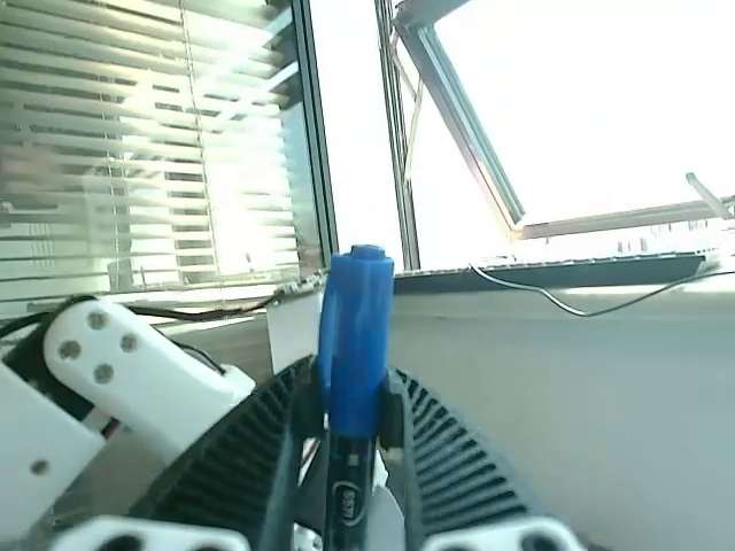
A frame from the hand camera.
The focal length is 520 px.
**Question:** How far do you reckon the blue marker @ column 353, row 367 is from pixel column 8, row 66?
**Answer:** ~80.0 centimeters.

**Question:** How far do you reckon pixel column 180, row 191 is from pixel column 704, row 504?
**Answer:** ~73.2 centimeters.

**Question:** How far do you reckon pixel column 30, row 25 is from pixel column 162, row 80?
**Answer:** ~17.4 centimeters.

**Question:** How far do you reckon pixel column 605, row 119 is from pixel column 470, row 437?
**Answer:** ~82.9 centimeters.

